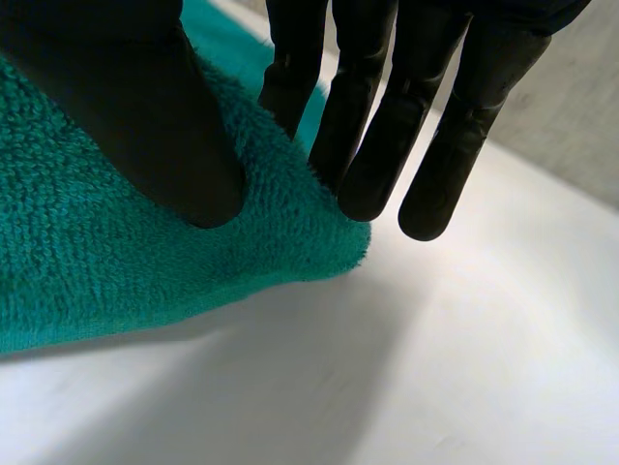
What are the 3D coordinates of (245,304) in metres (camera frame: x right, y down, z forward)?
(-0.025, 0.031, 0.158)

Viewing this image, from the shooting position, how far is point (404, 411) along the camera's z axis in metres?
0.144

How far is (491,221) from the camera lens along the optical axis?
32.2 cm

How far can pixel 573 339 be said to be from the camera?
22.4cm

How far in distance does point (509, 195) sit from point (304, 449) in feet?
1.204

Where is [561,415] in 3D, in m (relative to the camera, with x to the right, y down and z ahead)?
(0.116, 0.085, 0.172)

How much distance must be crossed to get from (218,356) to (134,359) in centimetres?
2.7

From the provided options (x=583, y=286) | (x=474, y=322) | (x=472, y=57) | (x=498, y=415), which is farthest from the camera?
(x=583, y=286)

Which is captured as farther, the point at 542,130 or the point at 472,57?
the point at 542,130

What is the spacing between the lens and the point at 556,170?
0.562m

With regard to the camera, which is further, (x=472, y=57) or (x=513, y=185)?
(x=513, y=185)

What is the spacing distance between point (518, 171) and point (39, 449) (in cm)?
55.3

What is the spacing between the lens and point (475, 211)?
1.065 feet

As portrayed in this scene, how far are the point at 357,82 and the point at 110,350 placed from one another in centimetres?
12.1

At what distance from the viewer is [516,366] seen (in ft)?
0.615

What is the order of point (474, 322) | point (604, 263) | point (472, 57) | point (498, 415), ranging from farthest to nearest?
point (604, 263)
point (474, 322)
point (498, 415)
point (472, 57)

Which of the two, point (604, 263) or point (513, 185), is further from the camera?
point (513, 185)

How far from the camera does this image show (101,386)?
0.113 metres

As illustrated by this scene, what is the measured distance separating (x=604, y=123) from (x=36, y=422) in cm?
66.3

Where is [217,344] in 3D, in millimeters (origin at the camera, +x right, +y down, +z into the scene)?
(-32, 42, 138)

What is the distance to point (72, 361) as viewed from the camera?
116 millimetres

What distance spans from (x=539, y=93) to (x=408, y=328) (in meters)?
0.524

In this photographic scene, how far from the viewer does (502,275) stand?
25.4 cm
